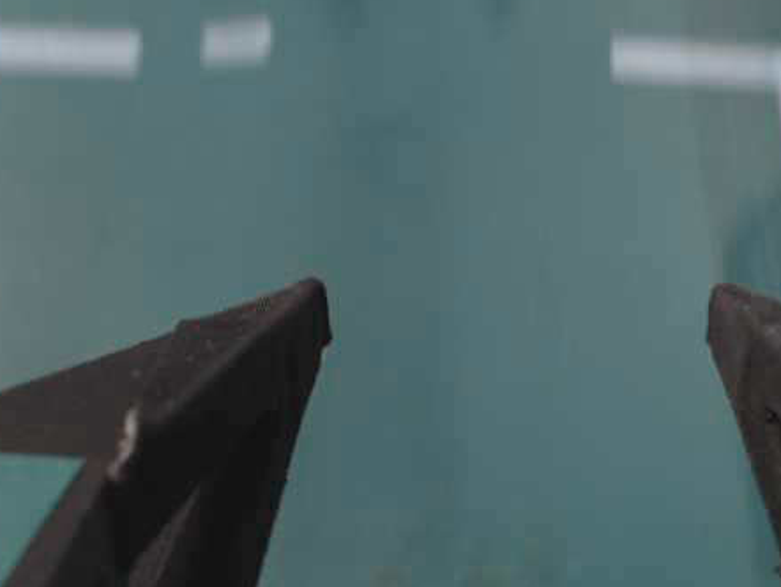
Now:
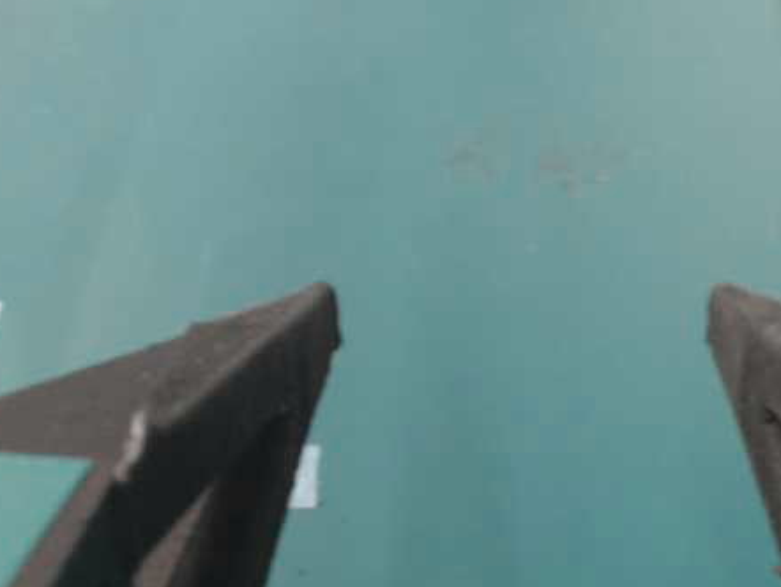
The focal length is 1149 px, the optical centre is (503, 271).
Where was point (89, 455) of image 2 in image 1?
on the gripper
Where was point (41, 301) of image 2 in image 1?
out of view
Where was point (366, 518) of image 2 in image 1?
out of view
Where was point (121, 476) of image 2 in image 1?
on the gripper
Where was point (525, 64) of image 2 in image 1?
[461, 433]
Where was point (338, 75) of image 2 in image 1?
hidden
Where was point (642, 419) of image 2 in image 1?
out of view
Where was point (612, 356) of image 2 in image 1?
out of view
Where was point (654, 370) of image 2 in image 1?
out of view
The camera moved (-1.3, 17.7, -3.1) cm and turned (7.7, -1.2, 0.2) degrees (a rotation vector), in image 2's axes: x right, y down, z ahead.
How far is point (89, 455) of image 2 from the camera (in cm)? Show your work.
Match in image 1: it moves with the camera, so can't triangulate
Depth: about 9.0 cm
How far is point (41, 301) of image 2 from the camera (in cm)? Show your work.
Match in image 1: out of view, so can't triangulate
Depth: about 32.1 cm
